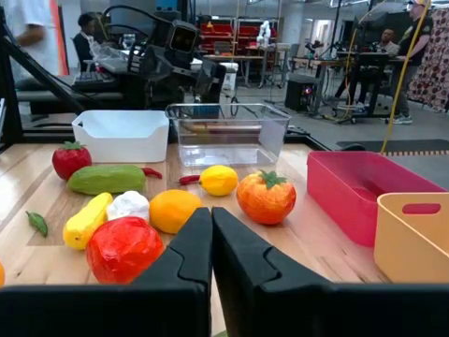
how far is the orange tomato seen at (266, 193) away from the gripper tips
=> Around 30.9 cm
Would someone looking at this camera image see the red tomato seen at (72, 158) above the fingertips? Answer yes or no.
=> Yes
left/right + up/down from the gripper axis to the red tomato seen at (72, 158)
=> 19.6 cm to the left and 10.3 cm down
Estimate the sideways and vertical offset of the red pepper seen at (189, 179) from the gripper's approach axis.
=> 0.1 cm to the right and 14.9 cm down
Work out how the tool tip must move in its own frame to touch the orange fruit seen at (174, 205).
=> 2.1 cm to the left, 12.0 cm down and 24.8 cm forward
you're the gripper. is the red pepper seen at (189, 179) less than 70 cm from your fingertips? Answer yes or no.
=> Yes
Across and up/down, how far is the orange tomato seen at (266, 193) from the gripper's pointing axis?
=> 10.0 cm to the right and 11.3 cm down
